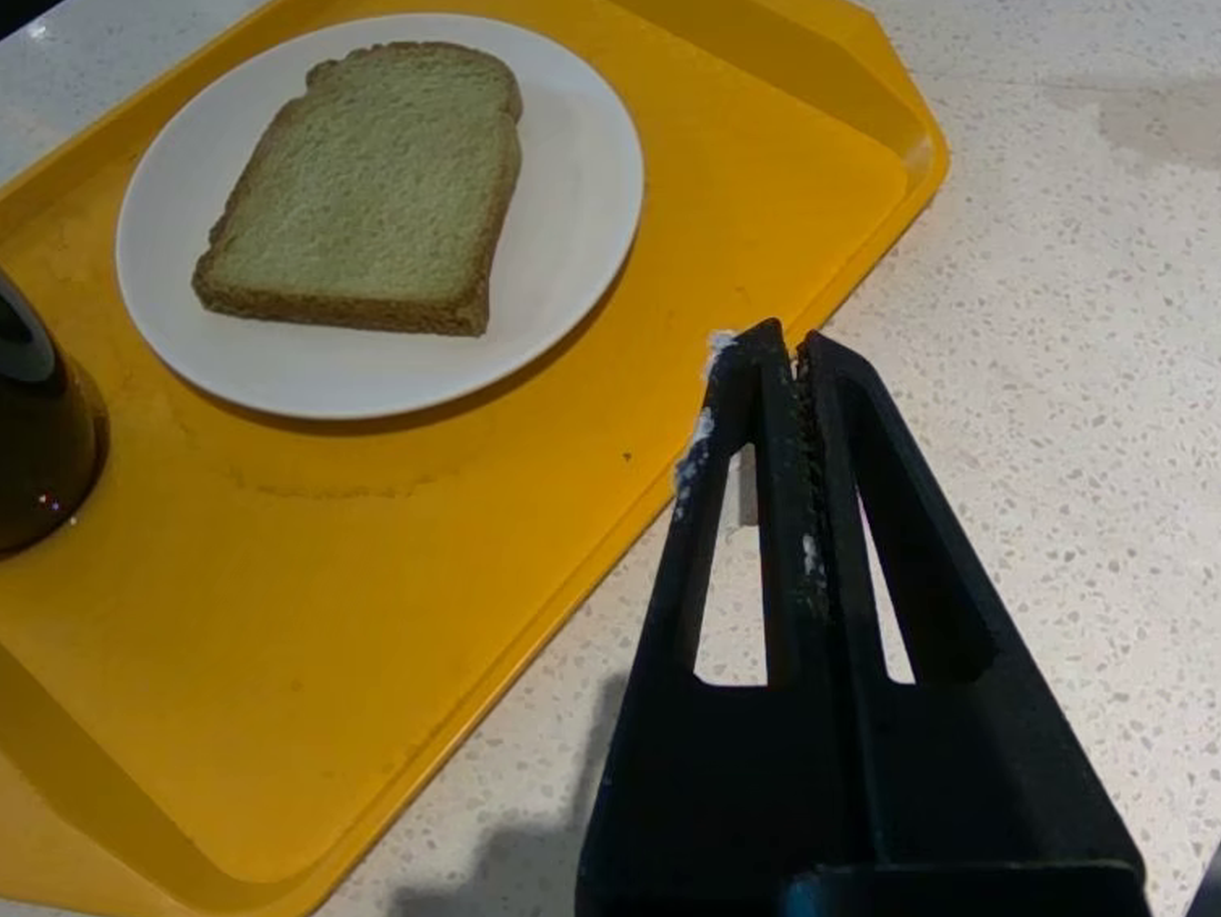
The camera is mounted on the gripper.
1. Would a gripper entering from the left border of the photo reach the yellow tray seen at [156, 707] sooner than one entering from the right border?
yes
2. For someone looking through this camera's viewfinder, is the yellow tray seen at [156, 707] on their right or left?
left
